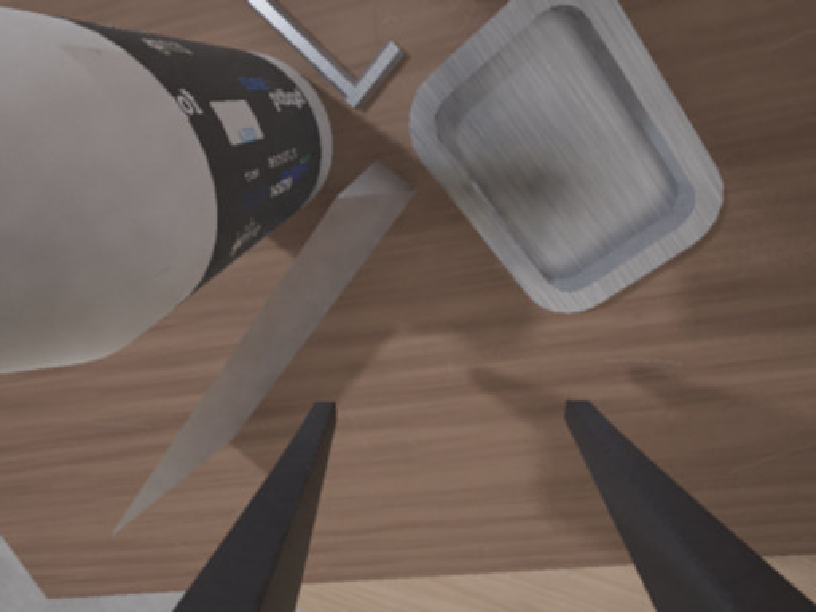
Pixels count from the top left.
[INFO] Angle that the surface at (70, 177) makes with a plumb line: 25 deg
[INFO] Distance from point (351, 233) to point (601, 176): 8.2 centimeters
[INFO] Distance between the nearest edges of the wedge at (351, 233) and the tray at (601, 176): 1.0 centimeters
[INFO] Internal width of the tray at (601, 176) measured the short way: 4.9 centimeters
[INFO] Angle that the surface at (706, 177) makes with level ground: 0 deg
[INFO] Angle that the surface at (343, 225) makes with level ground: 75 deg
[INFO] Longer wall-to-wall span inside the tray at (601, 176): 7.3 centimeters
